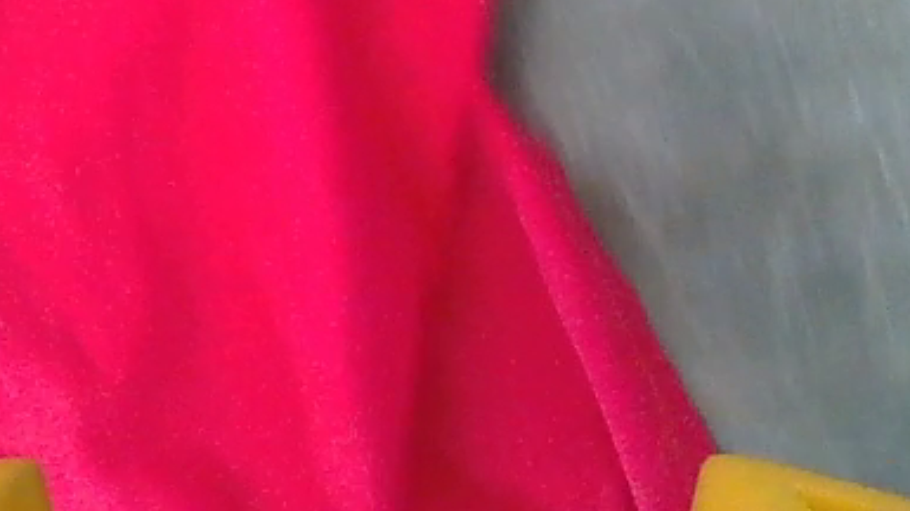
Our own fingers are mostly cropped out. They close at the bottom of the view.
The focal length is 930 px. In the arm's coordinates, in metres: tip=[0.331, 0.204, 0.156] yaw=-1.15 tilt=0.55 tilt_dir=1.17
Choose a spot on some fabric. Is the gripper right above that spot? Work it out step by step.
Fabric: at (69, 136)
Spot straight below the gripper: (586, 272)
Error right in the picture ~ -0.133 m
Error up in the picture ~ 0.030 m
Picture right, in the arm's axes = (cos(yaw), sin(yaw)) = (cos(-1.15), sin(-1.15)) = (0.408, -0.913)
Picture up, in the arm's axes = (-sin(yaw), cos(yaw)) = (0.913, 0.408)
Move = error right * picture right + error up * picture up = -0.133 * (0.408, -0.913) + 0.030 * (0.913, 0.408) = (-0.027, 0.134) m
Goal = tip + move = (0.331, 0.204) + (-0.027, 0.134) = (0.304, 0.338) m
Distance to move = sqrt((-0.027)**2 + 0.134**2) = 0.137 m
Lined up (within 0.02 m)? 0.137 >= 0.02, so no
